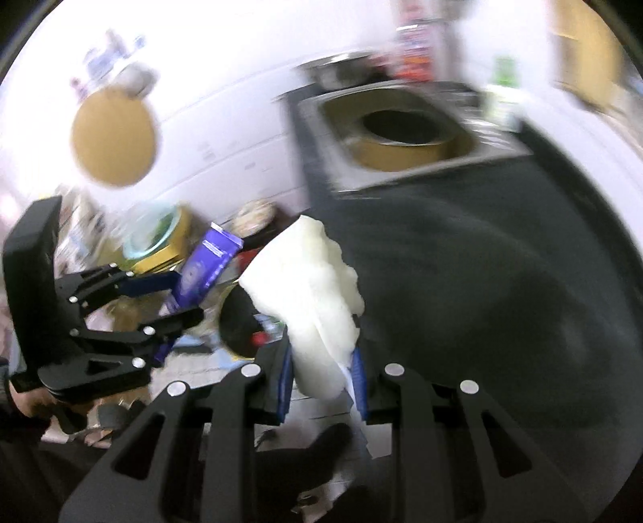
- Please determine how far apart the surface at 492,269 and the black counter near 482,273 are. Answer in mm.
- around 16 mm
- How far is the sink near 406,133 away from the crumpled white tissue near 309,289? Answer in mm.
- around 575 mm
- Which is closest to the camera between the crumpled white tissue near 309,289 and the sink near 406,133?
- the crumpled white tissue
